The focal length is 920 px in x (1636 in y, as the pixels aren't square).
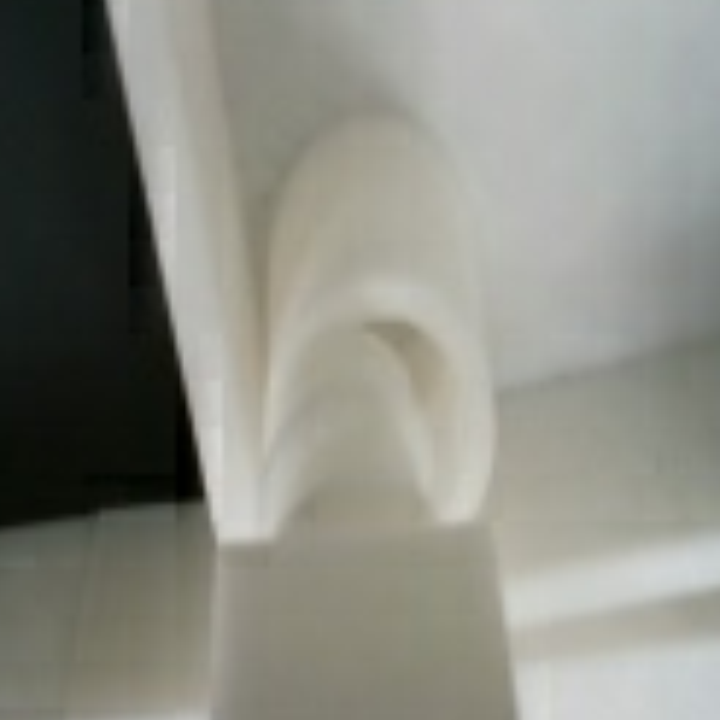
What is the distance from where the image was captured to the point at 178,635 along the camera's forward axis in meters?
0.16

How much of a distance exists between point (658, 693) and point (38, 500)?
0.11 metres

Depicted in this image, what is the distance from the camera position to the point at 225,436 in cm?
12.4

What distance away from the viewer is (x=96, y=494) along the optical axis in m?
0.17

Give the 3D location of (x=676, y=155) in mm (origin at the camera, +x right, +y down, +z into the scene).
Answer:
(51, -19, 155)

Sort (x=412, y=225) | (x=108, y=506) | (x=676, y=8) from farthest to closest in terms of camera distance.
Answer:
(x=108, y=506) > (x=676, y=8) > (x=412, y=225)

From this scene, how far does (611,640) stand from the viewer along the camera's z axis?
156mm

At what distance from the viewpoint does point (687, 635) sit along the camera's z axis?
155 mm

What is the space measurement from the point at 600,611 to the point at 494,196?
43 mm

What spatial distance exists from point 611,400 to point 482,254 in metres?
0.03

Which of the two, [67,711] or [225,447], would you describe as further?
[67,711]

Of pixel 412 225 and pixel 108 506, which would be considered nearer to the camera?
pixel 412 225

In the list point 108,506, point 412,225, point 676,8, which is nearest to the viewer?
point 412,225

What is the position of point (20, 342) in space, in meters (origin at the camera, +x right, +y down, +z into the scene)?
(-0.059, -0.002, 0.160)

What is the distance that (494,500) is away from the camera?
15.9cm

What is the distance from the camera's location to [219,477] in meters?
0.13

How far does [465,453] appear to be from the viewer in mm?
111

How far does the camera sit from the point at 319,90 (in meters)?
0.15

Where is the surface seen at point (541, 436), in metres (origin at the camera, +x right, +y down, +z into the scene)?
(0.032, 0.008, 0.165)

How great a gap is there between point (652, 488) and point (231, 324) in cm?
7.4

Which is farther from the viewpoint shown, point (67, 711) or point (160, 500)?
point (160, 500)
